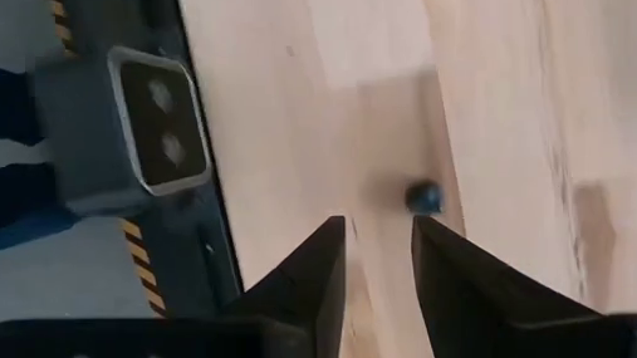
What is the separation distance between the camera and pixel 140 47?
159 millimetres

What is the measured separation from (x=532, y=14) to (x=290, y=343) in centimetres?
15.0

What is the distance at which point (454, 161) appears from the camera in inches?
6.06

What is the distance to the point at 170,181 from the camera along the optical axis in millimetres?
128

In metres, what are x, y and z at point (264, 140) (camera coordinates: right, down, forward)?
(-0.021, -0.015, 0.162)

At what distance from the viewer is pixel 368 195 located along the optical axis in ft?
0.523

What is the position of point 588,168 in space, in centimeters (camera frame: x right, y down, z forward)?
(10.3, -0.4, 14.8)

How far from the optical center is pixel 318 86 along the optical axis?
15.7 centimetres

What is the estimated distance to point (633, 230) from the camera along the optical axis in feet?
0.488

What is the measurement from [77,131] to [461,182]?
129 millimetres

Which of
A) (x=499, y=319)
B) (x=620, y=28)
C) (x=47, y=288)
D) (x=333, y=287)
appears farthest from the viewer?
(x=47, y=288)

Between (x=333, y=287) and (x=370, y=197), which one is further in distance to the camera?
(x=370, y=197)

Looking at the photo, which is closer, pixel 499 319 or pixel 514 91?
pixel 499 319

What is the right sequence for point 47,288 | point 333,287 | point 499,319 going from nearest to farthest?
point 499,319, point 333,287, point 47,288

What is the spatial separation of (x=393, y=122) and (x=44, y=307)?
3.778ft

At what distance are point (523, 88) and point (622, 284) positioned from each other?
0.283ft

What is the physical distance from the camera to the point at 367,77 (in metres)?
0.154

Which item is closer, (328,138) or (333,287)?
(333,287)

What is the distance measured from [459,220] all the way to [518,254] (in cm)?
2.7

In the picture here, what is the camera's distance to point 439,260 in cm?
8.0

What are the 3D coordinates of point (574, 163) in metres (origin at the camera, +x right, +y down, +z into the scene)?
(0.098, -0.006, 0.148)

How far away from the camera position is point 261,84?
159 millimetres

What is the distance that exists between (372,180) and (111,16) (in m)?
0.119
